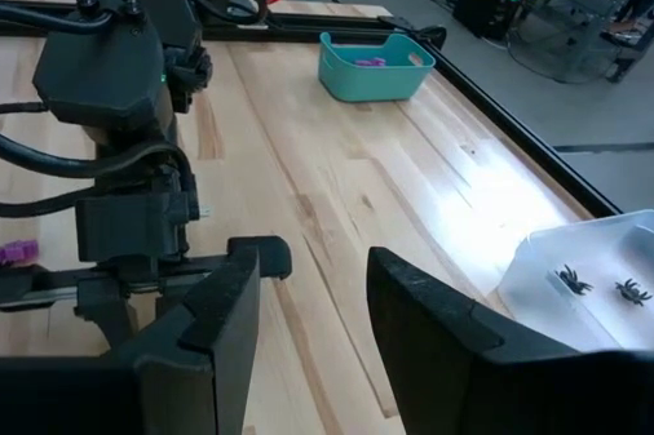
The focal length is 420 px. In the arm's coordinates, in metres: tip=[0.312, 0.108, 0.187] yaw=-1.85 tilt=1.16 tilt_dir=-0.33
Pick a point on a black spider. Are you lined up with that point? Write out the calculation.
Black spider: at (628, 291)
Where the gripper would land if it went straight down: below the image
Error right in the image ≈ 0.350 m
Error up in the image ≈ 0.162 m
Image right, in the arm's axes = (cos(yaw), sin(yaw)) = (cos(-1.85), sin(-1.85)) = (-0.276, -0.961)
Image up, in the arm's axes = (-sin(yaw), cos(yaw)) = (0.961, -0.276)
Move = error right × image right + error up × image up = 0.350 × (-0.276, -0.961) + 0.162 × (0.961, -0.276) = (0.059, -0.381) m
Goal = tip + move = (0.312, 0.108) + (0.059, -0.381) = (0.371, -0.273) m
Distance to move = √(0.059² + (-0.381)²) = 0.386 m
Lined up (within 0.02 m)? 0.386 ≥ 0.02, so no
